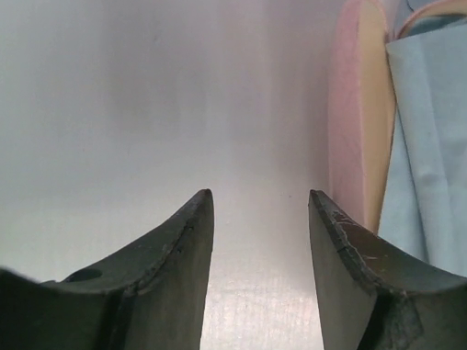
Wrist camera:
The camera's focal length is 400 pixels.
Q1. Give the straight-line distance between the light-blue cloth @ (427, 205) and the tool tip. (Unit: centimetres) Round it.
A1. 8

